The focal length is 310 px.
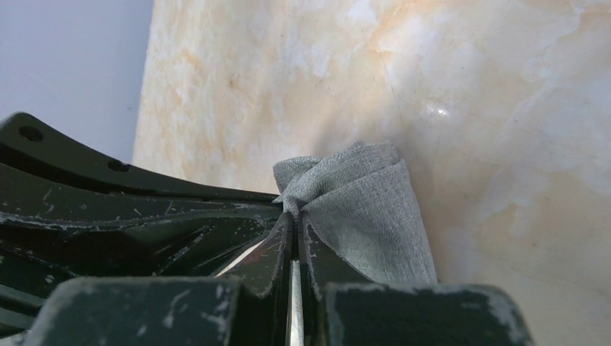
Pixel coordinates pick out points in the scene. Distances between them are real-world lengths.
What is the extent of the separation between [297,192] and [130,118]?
19.42 inches

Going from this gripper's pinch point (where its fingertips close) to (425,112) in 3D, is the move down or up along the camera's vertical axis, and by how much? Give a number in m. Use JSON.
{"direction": "up", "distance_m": 0.048}

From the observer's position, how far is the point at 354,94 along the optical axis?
0.544ft

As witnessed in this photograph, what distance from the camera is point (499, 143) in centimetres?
11.6

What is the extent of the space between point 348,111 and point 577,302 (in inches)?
4.80

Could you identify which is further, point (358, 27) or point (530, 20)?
point (358, 27)

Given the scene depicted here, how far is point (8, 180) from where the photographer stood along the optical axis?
0.351 feet

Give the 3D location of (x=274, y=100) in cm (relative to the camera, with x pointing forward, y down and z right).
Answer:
(21.7, -5.2, -2.2)

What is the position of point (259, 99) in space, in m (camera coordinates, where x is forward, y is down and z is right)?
(0.232, -0.057, -0.035)

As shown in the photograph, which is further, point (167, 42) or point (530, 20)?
point (167, 42)

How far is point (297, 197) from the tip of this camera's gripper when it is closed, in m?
0.01

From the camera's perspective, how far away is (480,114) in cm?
12.0

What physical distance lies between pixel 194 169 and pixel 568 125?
0.997 ft

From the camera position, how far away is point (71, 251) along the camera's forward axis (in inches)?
4.82

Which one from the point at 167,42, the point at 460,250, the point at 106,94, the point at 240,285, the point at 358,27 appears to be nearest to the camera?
the point at 240,285

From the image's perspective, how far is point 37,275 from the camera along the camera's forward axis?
0.11 meters

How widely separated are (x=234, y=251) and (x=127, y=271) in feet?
0.16

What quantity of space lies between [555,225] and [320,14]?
6.10 inches

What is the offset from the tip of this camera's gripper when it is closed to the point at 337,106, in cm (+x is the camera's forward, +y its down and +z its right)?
(2.6, -5.9, 2.2)

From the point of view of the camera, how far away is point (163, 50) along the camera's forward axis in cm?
37.8

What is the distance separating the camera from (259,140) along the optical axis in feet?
0.77

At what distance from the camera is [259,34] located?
0.746ft

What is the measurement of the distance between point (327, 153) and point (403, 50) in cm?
6.8

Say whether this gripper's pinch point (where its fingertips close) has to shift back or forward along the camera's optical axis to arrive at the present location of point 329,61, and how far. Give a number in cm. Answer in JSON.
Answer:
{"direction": "forward", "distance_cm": 2.9}

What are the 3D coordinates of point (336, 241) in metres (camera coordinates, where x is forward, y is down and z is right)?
(0.146, 0.031, 0.015)

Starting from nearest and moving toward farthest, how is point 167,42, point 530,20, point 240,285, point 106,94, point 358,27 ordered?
point 240,285 < point 530,20 < point 358,27 < point 167,42 < point 106,94

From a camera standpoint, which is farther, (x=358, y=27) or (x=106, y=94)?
(x=106, y=94)
